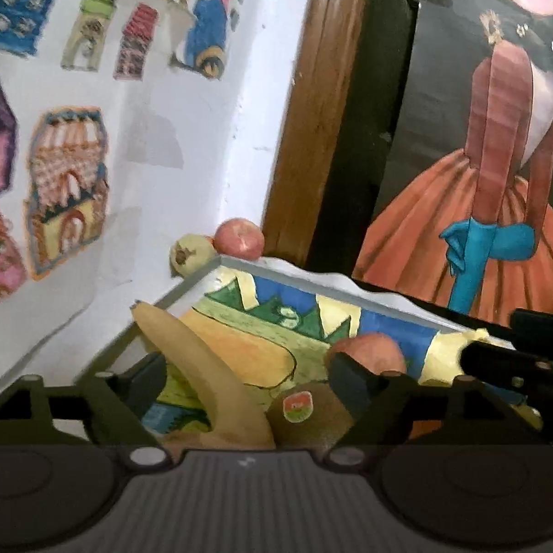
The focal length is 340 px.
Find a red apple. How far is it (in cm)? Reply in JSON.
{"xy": [238, 237], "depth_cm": 43.1}
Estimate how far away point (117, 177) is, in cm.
24.1
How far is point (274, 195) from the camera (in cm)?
47.8
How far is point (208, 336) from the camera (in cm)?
30.0
